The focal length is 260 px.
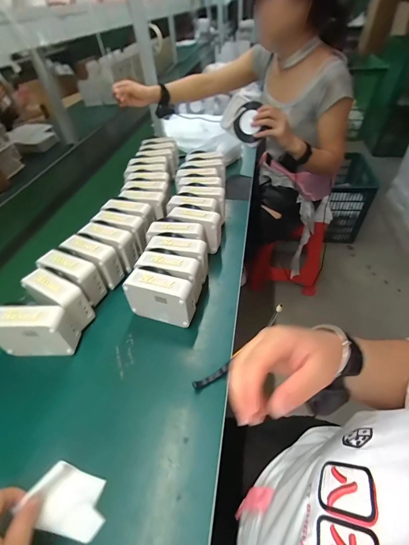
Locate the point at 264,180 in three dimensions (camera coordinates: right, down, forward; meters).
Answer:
(0.243, -0.373, 1.070)

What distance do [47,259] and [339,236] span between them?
5.219 ft

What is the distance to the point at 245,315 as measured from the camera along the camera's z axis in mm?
1565

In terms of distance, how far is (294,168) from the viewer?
2.887 ft

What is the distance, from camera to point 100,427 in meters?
0.410

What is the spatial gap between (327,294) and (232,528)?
4.186ft

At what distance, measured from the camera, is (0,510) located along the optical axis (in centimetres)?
29.1

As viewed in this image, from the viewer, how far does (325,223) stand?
1173mm

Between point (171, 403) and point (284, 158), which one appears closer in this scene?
point (171, 403)

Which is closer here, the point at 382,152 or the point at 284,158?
the point at 284,158

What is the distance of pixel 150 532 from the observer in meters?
0.326

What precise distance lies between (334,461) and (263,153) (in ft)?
3.723

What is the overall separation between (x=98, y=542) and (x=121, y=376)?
0.205 m

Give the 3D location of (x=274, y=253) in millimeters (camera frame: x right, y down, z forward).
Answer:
(465, -129, 1752)

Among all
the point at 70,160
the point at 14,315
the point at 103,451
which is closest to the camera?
the point at 103,451

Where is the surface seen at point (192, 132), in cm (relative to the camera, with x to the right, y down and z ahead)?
(-5.3, -62.6, 117.5)

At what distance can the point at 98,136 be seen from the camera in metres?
1.529

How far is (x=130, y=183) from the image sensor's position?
2.388ft

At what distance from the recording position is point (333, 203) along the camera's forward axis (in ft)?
4.960

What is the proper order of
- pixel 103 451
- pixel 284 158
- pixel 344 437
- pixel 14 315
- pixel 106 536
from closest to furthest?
pixel 344 437 → pixel 106 536 → pixel 103 451 → pixel 14 315 → pixel 284 158

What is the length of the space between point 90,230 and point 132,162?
1.150 ft

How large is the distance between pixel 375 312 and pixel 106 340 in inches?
58.19
